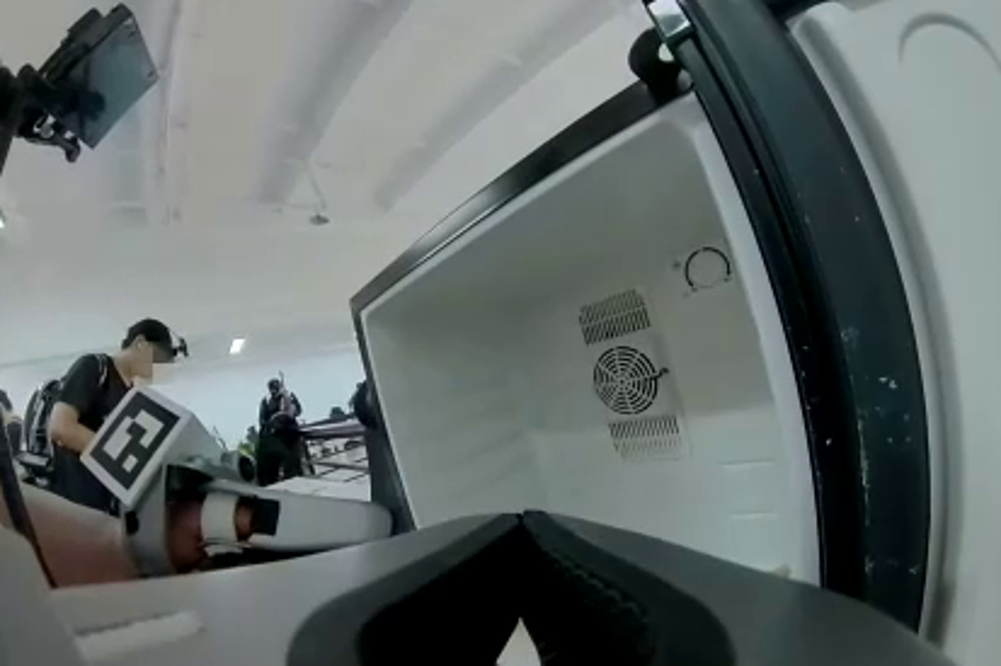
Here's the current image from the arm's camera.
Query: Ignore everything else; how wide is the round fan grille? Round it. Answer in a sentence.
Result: The breadth of the round fan grille is about 8 cm.
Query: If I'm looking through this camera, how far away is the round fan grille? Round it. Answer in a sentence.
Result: As far as I can tell, the round fan grille is 43 cm from the camera.
